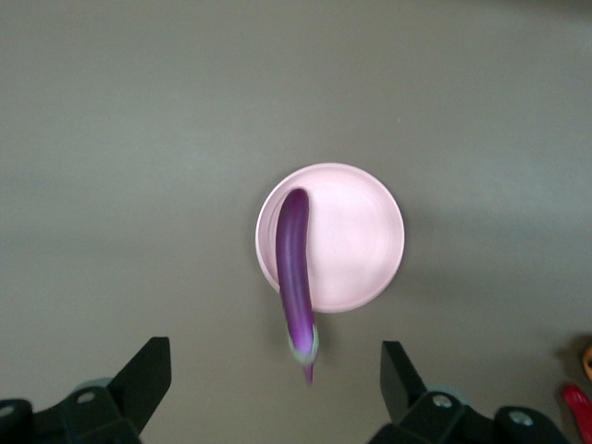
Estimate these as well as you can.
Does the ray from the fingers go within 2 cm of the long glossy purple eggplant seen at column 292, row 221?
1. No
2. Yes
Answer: 1.
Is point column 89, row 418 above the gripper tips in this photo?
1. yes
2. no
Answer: 2.
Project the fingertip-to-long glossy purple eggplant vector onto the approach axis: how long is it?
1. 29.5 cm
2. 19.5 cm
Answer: 1.
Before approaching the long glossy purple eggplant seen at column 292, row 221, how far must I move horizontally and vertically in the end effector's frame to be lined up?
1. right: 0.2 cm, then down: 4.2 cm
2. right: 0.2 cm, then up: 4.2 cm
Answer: 2.
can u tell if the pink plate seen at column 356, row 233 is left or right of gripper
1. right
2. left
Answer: 1.
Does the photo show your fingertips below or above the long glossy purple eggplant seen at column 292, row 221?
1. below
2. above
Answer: 1.
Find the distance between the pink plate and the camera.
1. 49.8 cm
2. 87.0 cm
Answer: 1.
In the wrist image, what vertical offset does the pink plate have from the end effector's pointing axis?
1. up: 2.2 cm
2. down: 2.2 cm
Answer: 1.
